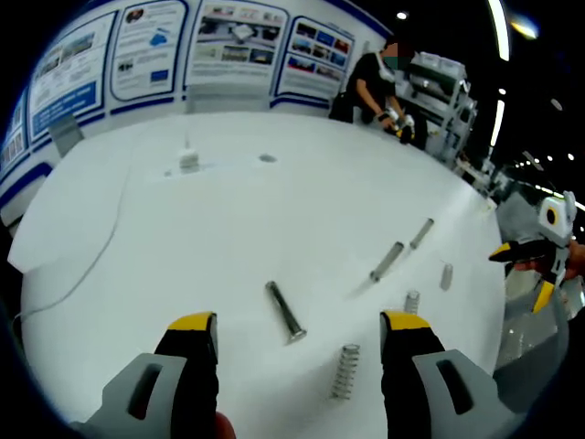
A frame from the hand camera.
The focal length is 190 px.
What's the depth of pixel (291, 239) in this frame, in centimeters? 23.6 centimeters
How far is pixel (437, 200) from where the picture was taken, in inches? 19.2 inches
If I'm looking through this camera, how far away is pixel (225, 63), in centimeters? 130.0 centimeters
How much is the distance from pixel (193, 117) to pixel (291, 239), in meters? 0.715 meters
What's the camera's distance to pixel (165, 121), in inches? 22.0 inches
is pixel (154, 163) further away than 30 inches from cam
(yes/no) No
